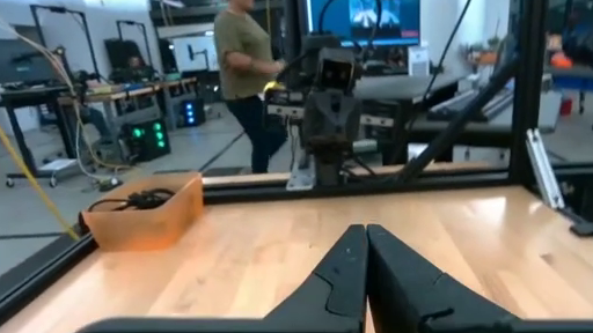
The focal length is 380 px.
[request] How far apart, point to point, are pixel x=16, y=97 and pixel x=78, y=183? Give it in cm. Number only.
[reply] 96.4
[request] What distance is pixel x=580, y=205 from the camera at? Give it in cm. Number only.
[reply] 66.2
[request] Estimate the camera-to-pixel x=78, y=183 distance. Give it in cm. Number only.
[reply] 402.2
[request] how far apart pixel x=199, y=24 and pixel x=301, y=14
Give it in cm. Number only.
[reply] 525.3
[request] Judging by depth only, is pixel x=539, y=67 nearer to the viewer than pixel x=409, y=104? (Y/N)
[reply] Y
